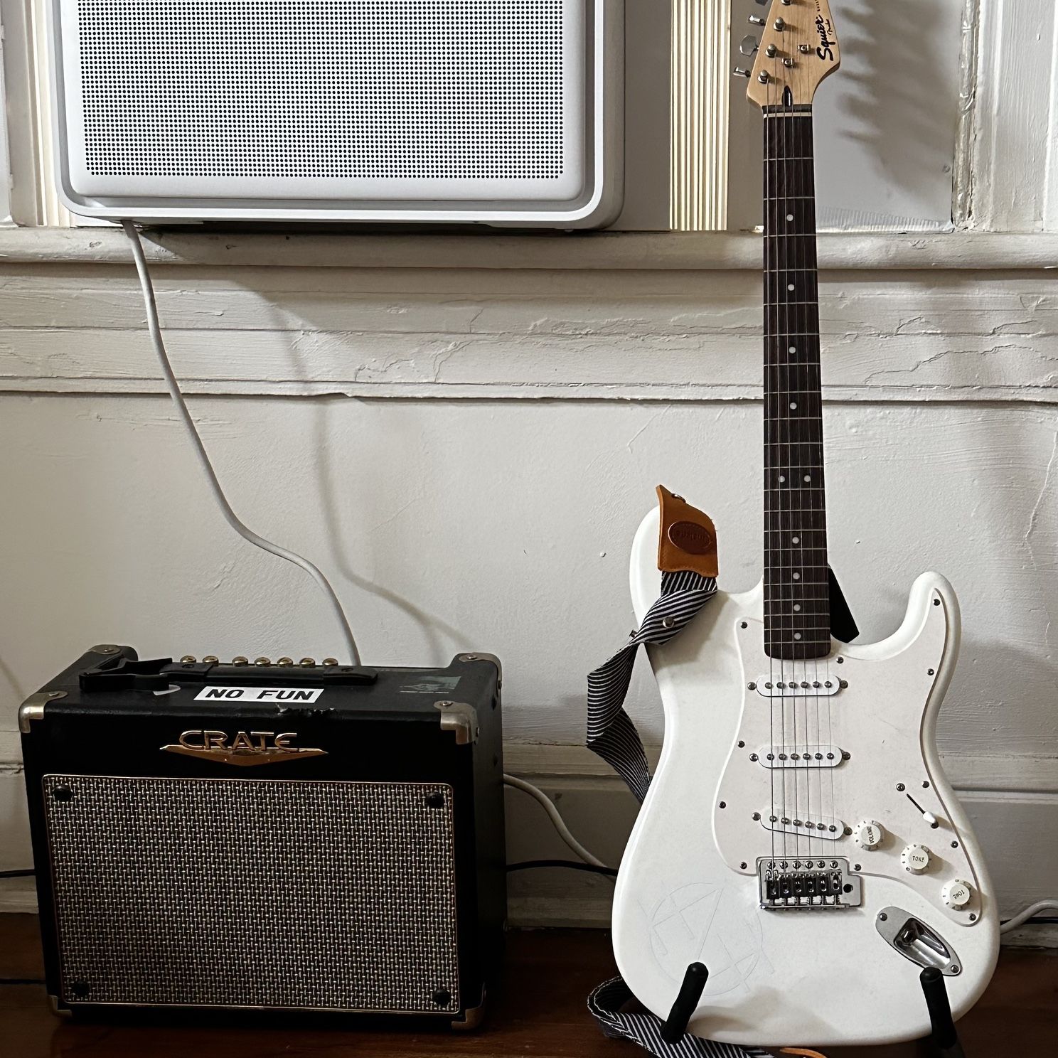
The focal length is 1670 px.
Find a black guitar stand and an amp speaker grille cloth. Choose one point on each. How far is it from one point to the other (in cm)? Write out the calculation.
Black guitar stand: at (685, 1003), depth ≈ 131.9 cm
Amp speaker grille cloth: at (254, 893), depth ≈ 139.5 cm
Gap in the image plane ≈ 36.0 cm
Depth gap = 139.5 − 131.9 = 7.6 cm
Distance = √(gap in the image plane² + depth gap²) = √(36.0² + 7.6²) = 36.8 cm
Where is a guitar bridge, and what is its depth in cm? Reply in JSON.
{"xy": [808, 884], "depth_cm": 133.6}
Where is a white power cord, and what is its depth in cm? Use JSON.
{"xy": [204, 455], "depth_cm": 155.4}
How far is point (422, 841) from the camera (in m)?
1.378
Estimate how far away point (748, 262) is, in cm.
149.2
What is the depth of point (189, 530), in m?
1.599
